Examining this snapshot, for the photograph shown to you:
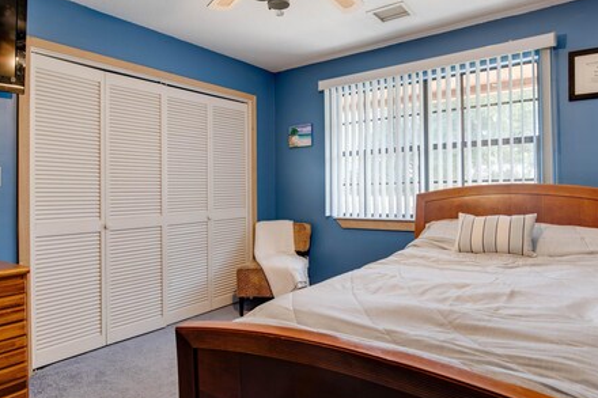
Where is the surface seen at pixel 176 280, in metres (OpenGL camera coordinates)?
(-1.05, -0.71, -3.50)

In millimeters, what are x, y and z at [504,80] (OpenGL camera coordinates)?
(1630, 935, -2761)

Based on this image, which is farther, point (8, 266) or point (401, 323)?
point (8, 266)

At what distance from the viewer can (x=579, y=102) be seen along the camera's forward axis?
8.16 feet

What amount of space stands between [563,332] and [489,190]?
6.06 feet

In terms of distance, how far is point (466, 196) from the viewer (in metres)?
2.81

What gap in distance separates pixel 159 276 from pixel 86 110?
4.70ft

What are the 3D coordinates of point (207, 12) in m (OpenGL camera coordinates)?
(-0.68, 1.42, -2.89)

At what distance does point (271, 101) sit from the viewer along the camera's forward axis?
4381 millimetres

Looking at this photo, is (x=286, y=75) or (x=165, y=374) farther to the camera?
(x=286, y=75)

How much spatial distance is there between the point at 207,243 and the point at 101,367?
130cm

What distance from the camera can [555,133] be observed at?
2.58 meters

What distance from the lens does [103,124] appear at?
9.87ft

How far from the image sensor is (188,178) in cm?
357

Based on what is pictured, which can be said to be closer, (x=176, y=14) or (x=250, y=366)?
(x=250, y=366)

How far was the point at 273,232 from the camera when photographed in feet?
13.2

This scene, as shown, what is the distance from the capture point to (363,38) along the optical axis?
334cm

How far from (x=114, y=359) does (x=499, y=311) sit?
2.61 meters

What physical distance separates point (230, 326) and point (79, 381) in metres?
1.90

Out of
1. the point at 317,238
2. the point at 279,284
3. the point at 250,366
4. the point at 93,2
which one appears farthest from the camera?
the point at 317,238

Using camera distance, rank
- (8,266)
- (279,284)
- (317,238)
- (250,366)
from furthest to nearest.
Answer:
(317,238) → (279,284) → (8,266) → (250,366)

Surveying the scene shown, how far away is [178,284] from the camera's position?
3.52m

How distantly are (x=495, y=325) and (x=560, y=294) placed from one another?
1.73ft
